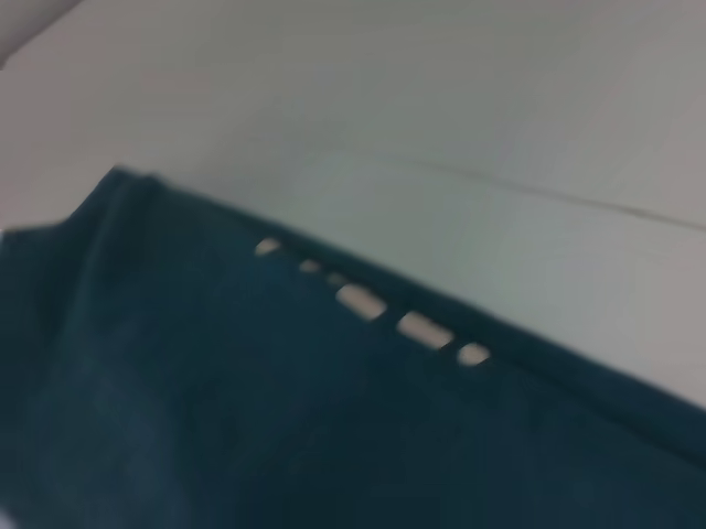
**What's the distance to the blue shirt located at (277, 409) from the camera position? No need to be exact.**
About 14 inches.

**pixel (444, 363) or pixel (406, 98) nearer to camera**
Pixel (444, 363).

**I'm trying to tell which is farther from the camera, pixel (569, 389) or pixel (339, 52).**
Pixel (339, 52).

